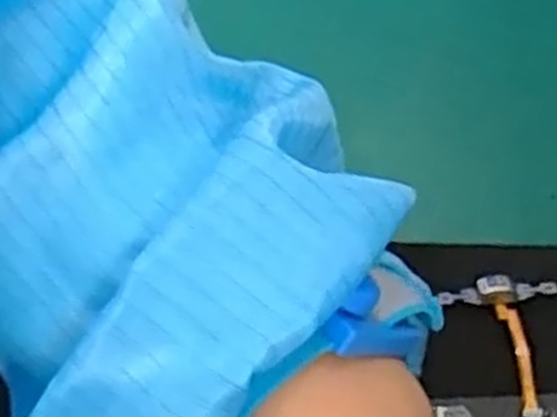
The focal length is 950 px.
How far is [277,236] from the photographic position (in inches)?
7.76

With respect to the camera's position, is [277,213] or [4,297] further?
[4,297]

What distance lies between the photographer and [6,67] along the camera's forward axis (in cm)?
25.5

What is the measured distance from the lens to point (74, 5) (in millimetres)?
260

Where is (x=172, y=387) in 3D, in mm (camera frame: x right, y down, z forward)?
(-21, 35, 188)

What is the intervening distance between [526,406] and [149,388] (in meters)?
0.117

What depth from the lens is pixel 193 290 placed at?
19.3cm

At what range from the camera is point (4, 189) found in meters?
0.235

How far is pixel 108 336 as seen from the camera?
197mm

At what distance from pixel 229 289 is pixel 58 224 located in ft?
0.180

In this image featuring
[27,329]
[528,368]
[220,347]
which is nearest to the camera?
[220,347]

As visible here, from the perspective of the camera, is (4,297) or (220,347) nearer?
(220,347)

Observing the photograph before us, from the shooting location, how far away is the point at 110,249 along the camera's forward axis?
22.0 cm

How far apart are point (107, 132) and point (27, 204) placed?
2.5cm

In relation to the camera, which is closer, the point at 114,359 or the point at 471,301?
the point at 114,359

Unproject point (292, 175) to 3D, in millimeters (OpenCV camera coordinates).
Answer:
(3, -7, 201)

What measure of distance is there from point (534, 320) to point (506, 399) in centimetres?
2.7

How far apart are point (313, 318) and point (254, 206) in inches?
1.04

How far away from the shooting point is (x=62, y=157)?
0.230 m

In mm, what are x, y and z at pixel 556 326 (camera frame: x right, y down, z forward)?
(81, 35, 272)

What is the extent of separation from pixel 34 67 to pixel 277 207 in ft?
0.300

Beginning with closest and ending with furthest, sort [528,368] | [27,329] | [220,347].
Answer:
[220,347], [27,329], [528,368]

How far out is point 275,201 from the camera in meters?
0.200
